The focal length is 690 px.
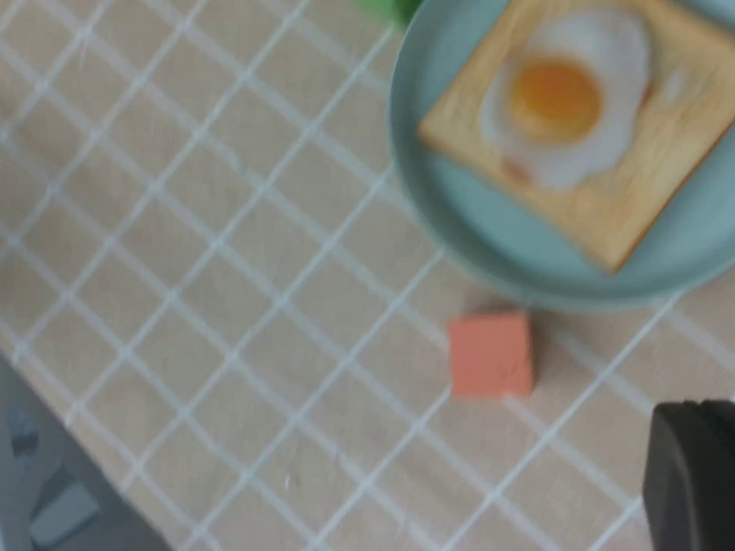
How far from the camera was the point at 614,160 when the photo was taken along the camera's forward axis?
300 mm

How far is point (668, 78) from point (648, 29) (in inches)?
0.95

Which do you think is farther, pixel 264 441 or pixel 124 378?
pixel 124 378

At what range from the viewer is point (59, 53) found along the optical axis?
0.415 meters

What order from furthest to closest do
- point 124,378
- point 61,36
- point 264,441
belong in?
point 61,36
point 124,378
point 264,441

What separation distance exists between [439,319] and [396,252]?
1.58 inches

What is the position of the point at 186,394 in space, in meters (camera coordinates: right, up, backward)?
(-0.095, -0.063, -0.373)

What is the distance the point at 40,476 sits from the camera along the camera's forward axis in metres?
0.511

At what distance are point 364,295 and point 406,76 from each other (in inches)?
4.29

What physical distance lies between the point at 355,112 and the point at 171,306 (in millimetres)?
142

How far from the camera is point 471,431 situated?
1.076 ft

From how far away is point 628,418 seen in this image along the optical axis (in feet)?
1.009

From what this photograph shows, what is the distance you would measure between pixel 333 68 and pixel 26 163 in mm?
187

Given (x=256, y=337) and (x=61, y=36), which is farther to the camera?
(x=61, y=36)

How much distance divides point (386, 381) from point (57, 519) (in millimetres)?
393

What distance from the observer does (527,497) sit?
0.317 m

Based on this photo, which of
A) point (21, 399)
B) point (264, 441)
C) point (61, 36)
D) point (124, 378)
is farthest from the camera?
point (21, 399)

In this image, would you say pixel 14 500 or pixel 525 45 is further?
pixel 14 500

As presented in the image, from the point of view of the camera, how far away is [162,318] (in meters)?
0.381

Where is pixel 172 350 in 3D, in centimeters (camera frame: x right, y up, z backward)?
(-10.3, -4.0, -37.8)

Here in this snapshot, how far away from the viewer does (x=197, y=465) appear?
36.8 cm

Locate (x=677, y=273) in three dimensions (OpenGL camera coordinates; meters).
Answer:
(0.136, 0.001, -0.297)

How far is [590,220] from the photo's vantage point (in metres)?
0.302
